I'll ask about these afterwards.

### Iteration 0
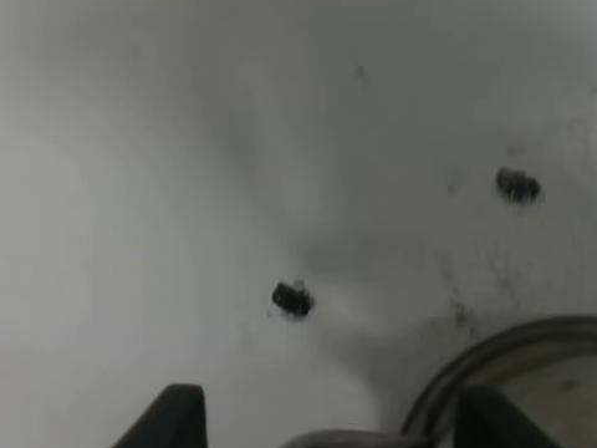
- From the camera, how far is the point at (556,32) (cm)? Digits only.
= 18.9

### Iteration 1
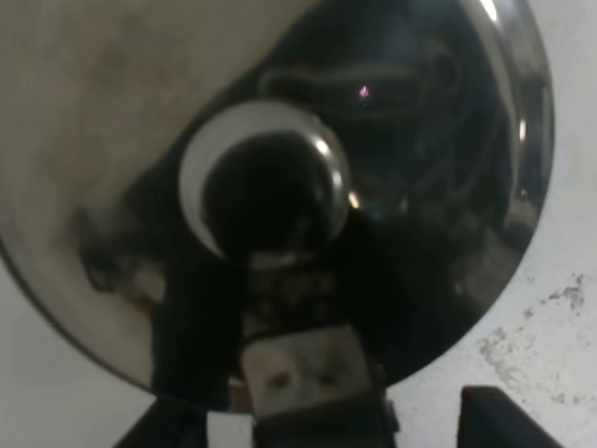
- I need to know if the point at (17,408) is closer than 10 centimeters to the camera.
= no
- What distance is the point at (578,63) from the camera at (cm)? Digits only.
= 17.9
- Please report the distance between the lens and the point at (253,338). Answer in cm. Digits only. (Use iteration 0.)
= 20.5
